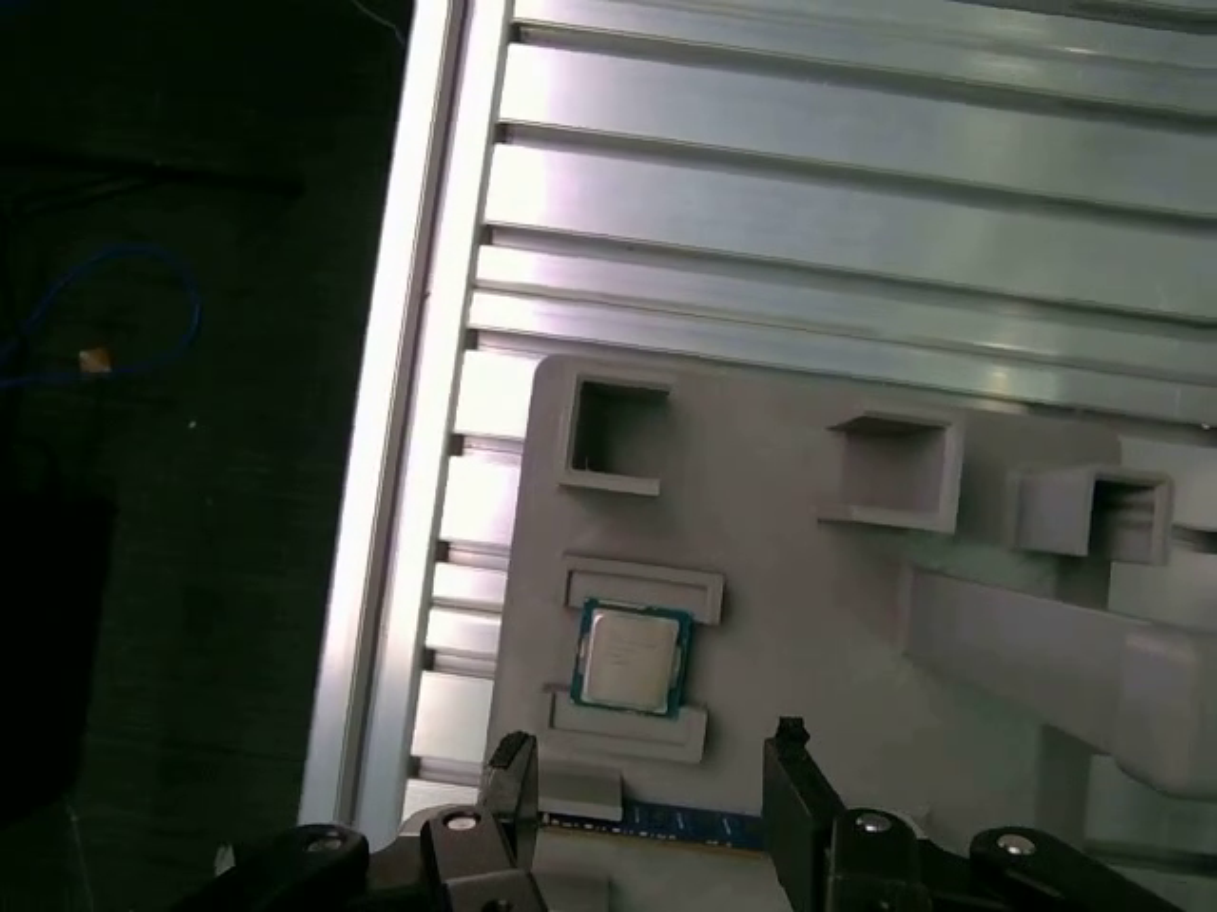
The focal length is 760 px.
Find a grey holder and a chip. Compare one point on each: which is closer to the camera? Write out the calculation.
Grey holder: pixel (1109, 679), depth ≈ 16.2 cm
Chip: pixel (632, 660), depth ≈ 25.8 cm
Depths: 16.2 < 25.8
Closer: grey holder
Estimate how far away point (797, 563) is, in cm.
27.4
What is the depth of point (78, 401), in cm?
114.2
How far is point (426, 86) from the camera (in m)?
0.286
